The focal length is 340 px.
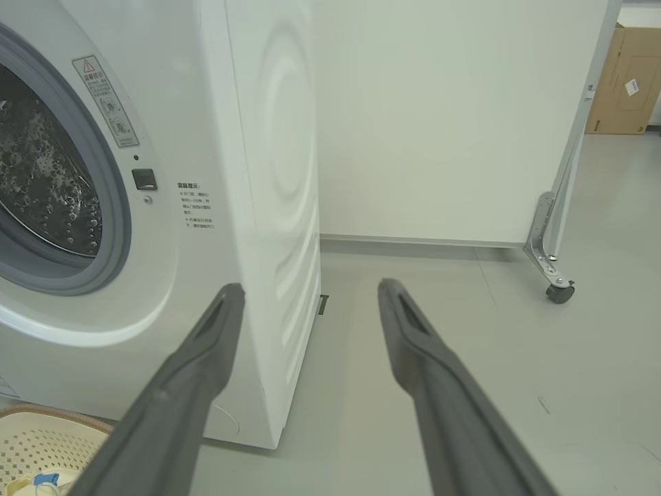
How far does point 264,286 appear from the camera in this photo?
417 millimetres

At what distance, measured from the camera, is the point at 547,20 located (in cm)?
74.3

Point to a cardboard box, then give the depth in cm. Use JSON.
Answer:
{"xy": [630, 80], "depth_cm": 233.4}

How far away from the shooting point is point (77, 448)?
1.581ft

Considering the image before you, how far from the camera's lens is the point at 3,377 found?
56.1cm

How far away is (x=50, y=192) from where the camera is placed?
0.445 meters

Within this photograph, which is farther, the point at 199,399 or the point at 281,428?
the point at 281,428

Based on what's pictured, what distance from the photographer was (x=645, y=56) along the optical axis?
7.411ft

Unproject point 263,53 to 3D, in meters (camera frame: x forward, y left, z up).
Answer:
(0.357, 0.071, 0.206)

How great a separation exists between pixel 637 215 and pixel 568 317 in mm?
811

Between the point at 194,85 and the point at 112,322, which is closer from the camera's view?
the point at 194,85

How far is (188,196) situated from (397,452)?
0.514 m

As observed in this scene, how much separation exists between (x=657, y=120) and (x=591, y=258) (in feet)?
7.931

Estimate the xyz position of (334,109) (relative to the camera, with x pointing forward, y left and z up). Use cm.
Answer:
(87.0, -1.0, 35.0)

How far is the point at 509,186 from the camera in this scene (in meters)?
0.932

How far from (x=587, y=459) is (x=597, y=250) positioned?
0.774 meters

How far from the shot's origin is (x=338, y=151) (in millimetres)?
923

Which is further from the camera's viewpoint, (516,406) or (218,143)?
(516,406)
